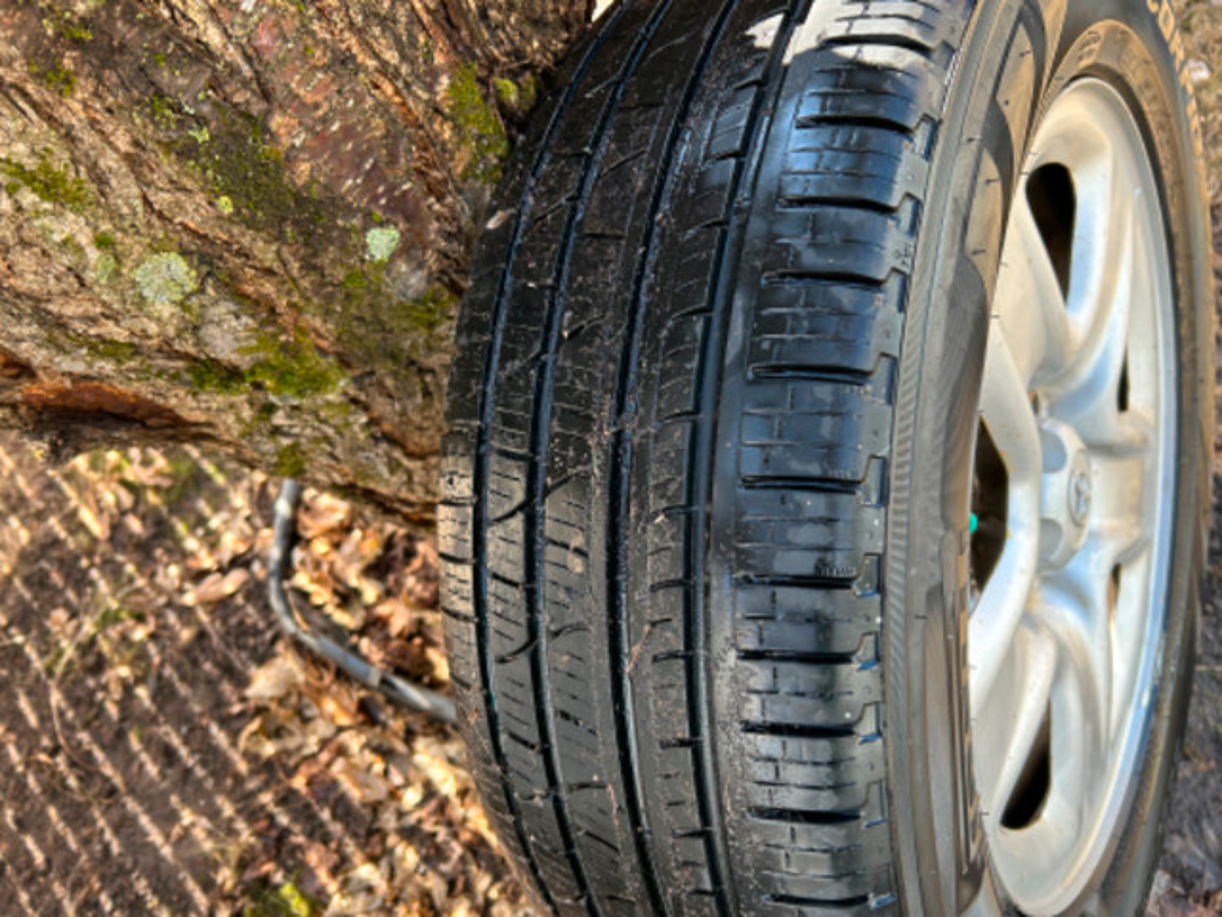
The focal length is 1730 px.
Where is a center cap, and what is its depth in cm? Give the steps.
Location: (1062, 493)
Edges: (1060, 566), (1064, 423)
Size in the image = √((1064 − 1060)² + (566 − 423)²) = 143 px
Actual size ≈ 7.9 cm
Depth = focal length × actual size / size in the image = 1730 × 7.9 / 143 = 95.6 cm
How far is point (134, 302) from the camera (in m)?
0.815
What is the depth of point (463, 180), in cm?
84.2
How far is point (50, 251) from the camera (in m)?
0.783
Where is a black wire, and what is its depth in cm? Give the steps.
Location: (325, 642)
Edges: (275, 501), (445, 723)
Size in the image = √((445 − 275)² + (723 − 501)²) = 280 px
Actual size ≈ 19.4 cm
Depth = focal length × actual size / size in the image = 1730 × 19.4 / 280 = 119.9 cm
